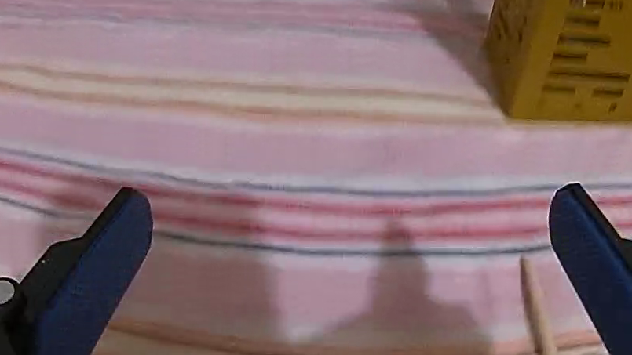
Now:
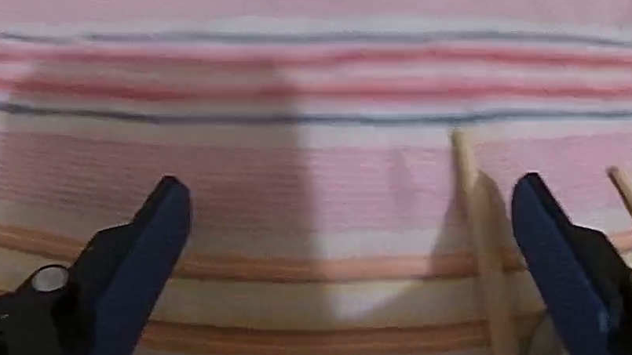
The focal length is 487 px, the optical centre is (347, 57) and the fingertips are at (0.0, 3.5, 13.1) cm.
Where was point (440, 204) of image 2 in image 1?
[510, 306]
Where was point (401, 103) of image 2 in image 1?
[485, 240]
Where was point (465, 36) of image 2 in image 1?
[527, 189]
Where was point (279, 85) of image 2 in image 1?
[395, 228]
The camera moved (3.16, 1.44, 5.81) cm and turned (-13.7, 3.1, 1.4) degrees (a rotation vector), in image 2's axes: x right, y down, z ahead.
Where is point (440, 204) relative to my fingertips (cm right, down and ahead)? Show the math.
In image 1: (510, 306)
Lens distortion: too large to triangulate
Depth ≈ 12.4 cm
Right of the camera ≈ 2.5 cm
Down from the camera ≈ 3.9 cm
Offset = (right, down, depth) - fingertips = (2.5, 3.9, 12.4) - (0.0, 3.5, 13.1) = (2.5, 0.4, -0.7) cm
Between the fingers? maybe
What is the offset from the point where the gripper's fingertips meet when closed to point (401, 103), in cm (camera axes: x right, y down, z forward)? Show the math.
In image 1: (485, 240)
Lens distortion: too large to triangulate
Depth ≈ 14.2 cm
Right of the camera = (x - centre x) · depth / focal length = (401 - 347) · 14.2 / 487 = 1.6 cm
Down from the camera = (y - centre y) · depth / focal length = (103 - 57) · 14.2 / 487 = 1.3 cm
Offset = (right, down, depth) - fingertips = (1.6, 1.3, 14.2) - (0.0, 3.5, 13.1) = (1.6, -2.2, 1.1) cm
Between the fingers? no
